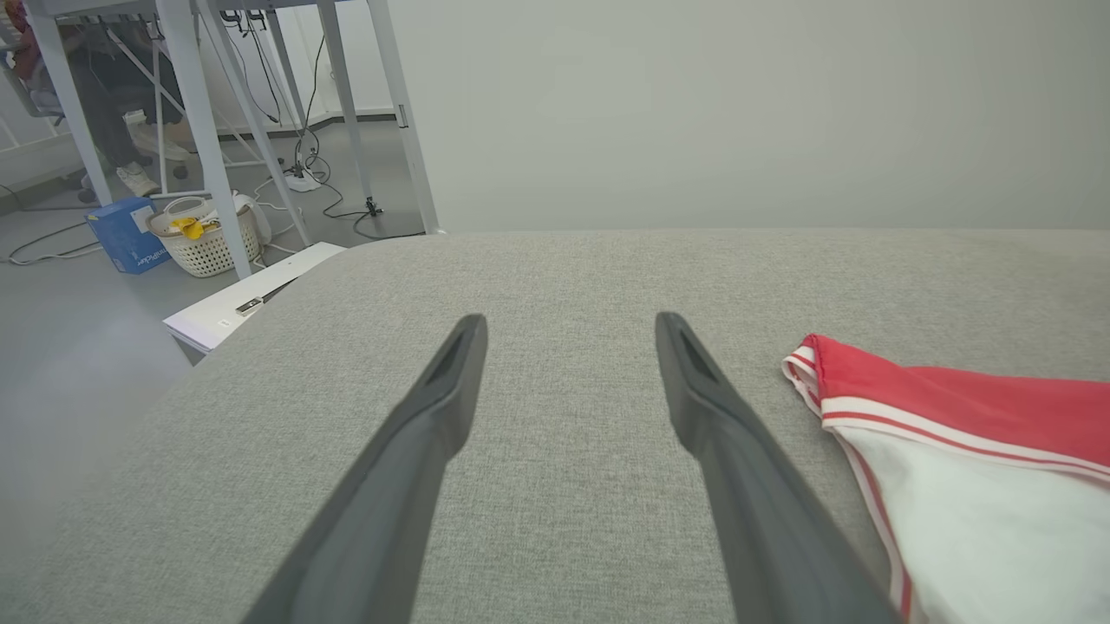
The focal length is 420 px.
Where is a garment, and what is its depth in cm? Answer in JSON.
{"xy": [976, 449], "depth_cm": 18.3}
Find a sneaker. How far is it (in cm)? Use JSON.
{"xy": [133, 176], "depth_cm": 186.5}
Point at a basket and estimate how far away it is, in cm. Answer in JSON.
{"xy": [202, 254], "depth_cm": 112.0}
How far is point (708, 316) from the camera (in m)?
0.29
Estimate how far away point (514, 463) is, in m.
0.21
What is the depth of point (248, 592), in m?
0.17
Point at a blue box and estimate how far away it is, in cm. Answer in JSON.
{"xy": [117, 219], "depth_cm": 115.7}
